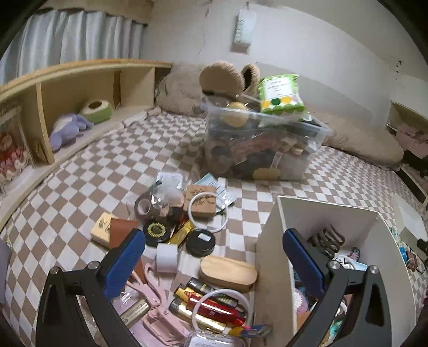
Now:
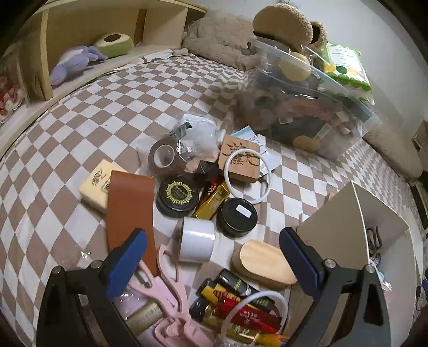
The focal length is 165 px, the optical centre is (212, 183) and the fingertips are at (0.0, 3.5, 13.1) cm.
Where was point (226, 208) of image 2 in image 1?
[190, 236]
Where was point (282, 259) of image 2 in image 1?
[235, 266]
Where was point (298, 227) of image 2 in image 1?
[256, 243]
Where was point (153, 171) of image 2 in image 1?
[138, 217]
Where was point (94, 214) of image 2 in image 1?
[101, 248]
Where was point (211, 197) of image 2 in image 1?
[179, 231]
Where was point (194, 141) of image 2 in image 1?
[165, 194]
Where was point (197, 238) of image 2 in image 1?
[165, 254]
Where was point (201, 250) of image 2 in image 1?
[168, 262]
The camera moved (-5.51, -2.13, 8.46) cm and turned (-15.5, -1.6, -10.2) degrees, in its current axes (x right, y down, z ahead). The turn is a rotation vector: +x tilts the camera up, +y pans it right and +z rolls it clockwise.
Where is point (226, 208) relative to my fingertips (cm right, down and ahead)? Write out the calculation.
Same point in image 1: (190, 236)
Lens distortion: small
With the camera's turn undone = (190, 236) rotated by (15.5, 1.6, 10.2) degrees = (191, 186)
Shift in x = 191 - 226 = -35 px
Pixels from centre = 191 - 212 = -21 px
Depth = (focal length * move right - pixels from centre * move ahead) / shift = (165 * (-5.51) - (-21) * 8.46) / (-35) = (-909.15 - (-177.66)) / (-35) = -731.49 / (-35) = 20.9 cm
Right of the camera = (x - centre x) * depth / focal length = (226 - 212) * 20.9 / 165 = 1.8 cm
Down from the camera = (y - centre y) * depth / focal length = (208 - 183) * 20.9 / 165 = 3.2 cm
From the fingertips = (right, down, depth) - fingertips = (1.8, 3.2, 20.9) - (0.0, 3.5, 13.1) = (1.8, -0.3, 7.8) cm
Between the fingers? no
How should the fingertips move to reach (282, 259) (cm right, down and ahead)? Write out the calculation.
Same point in image 1: (235, 266)
Lens distortion: too large to triangulate
Estimated depth ≈ 16.3 cm
Right of the camera ≈ 8.0 cm
Down from the camera ≈ 8.8 cm
From the fingertips = (right, down, depth) - fingertips = (8.0, 8.8, 16.3) - (0.0, 3.5, 13.1) = (8.0, 5.3, 3.2) cm
Between the fingers? no
